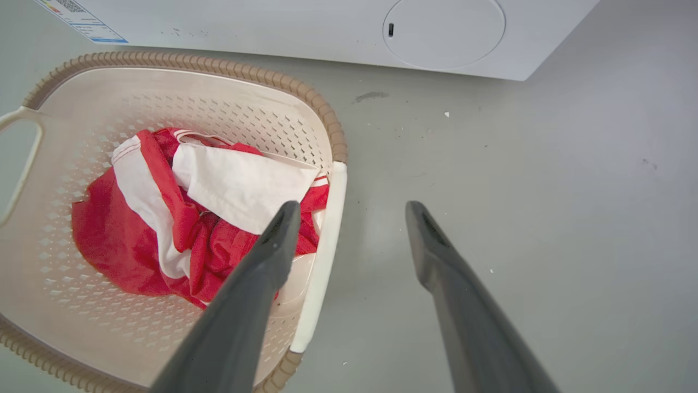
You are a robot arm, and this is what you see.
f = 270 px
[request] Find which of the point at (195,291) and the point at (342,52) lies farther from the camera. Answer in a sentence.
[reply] I'd go with the point at (342,52).
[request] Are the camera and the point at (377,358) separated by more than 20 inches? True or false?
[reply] false
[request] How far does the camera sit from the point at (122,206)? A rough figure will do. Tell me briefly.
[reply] About 11 inches from the camera.
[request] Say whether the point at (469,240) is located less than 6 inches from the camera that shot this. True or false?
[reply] false
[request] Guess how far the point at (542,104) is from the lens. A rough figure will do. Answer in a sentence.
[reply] It's roughly 13 inches from the lens.
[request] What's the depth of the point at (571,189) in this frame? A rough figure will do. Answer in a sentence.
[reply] That's 12 inches.
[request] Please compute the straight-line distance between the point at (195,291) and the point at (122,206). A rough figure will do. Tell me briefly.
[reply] Roughly 5 inches in a straight line.
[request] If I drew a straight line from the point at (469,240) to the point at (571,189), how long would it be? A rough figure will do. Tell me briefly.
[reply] Roughly 5 inches.
